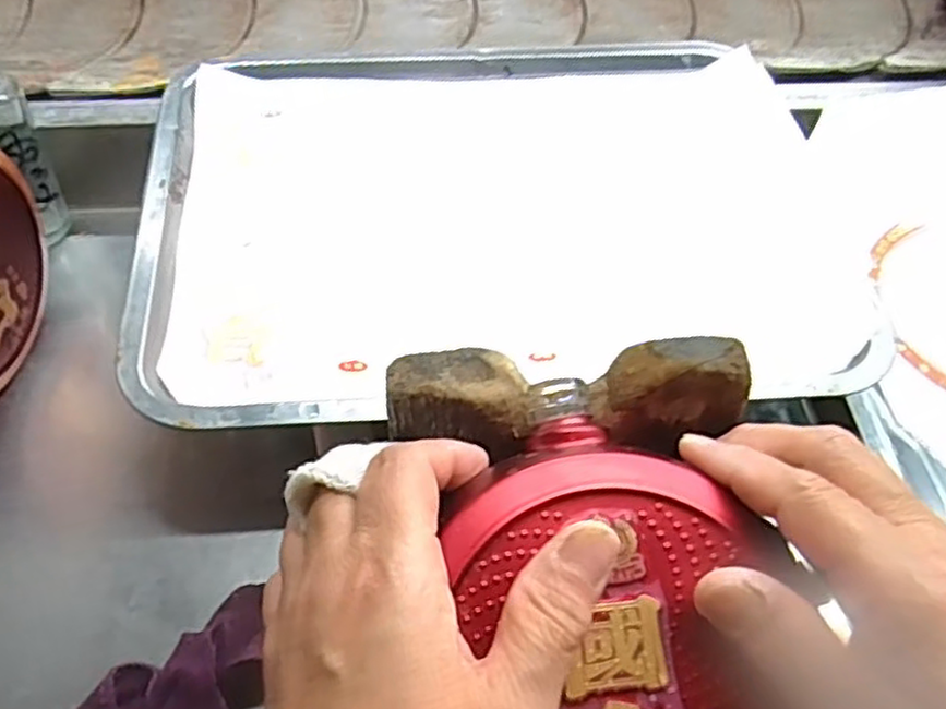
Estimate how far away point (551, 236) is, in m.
0.40
